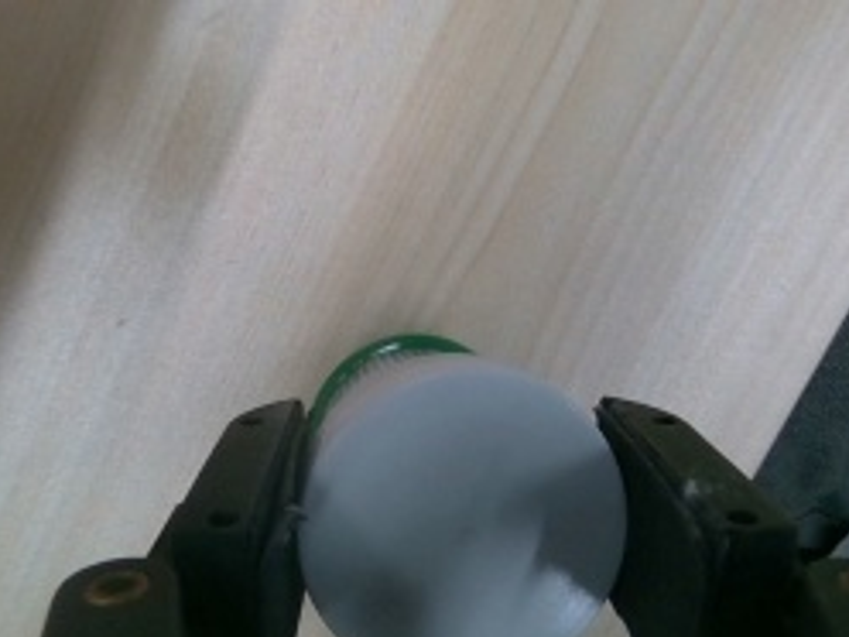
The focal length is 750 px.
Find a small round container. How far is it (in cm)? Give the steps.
Pixel: (463, 532)
Opposite edges: (306, 510), (624, 510)
Apparent size = 624 - 306 = 318 px
True size ≈ 3.8 cm
Distance = focal length * true size / apparent size = 750 * 3.8 / 318 = 9.0 cm
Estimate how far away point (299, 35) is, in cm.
14.1
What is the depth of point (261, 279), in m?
0.149
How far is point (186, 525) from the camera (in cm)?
7.4
